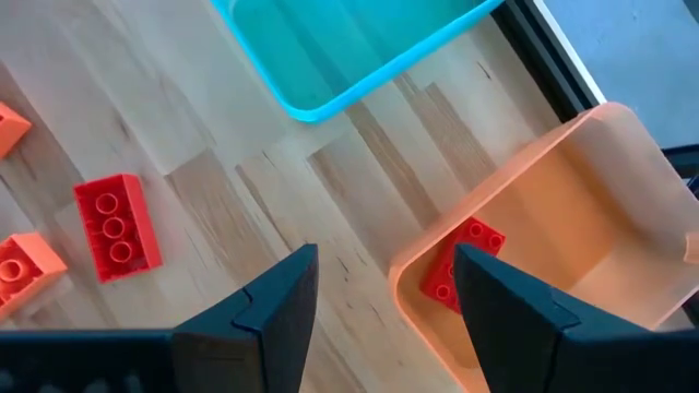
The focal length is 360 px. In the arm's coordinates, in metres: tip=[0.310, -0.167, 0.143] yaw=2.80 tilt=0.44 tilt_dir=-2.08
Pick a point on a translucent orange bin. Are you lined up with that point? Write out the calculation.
Translucent orange bin: at (591, 205)
Going straight down, the gripper lands at: (354, 238)
Gap right in the image ≈ 0.188 m
Gap up in the image ≈ 0.027 m
Image right, in the arm's axes = (cos(yaw), sin(yaw)) = (cos(2.80), sin(2.80)) = (-0.942, 0.335)
Image up, in the arm's axes = (-sin(yaw), cos(yaw)) = (-0.335, -0.942)
Move = gap right × image right + gap up × image up = 0.188 × (-0.942, 0.335) + 0.027 × (-0.335, -0.942) = (-0.186, 0.038) m
Target = tip + move = (0.310, -0.167) + (-0.186, 0.038) = (0.124, -0.129) m
Distance to move = √((-0.186)² + 0.038²) = 0.190 m
Lined up (within 0.02 m)? 0.190 ≥ 0.02, so no
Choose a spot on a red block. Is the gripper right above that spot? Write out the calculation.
Red block: at (113, 207)
Going straight down, the gripper lands at: (354, 238)
Gap right in the image ≈ -0.160 m
Gap up in the image ≈ 0.020 m
Image right, in the arm's axes = (cos(yaw), sin(yaw)) = (cos(2.80), sin(2.80)) = (-0.942, 0.335)
Image up, in the arm's axes = (-sin(yaw), cos(yaw)) = (-0.335, -0.942)
Move = gap right × image right + gap up × image up = -0.160 × (-0.942, 0.335) + 0.020 × (-0.335, -0.942) = (0.144, -0.072) m
Target = tip + move = (0.310, -0.167) + (0.144, -0.072) = (0.454, -0.239) m
Distance to move = √(0.144² + (-0.072)²) = 0.161 m
Lined up (within 0.02 m)? 0.161 ≥ 0.02, so no
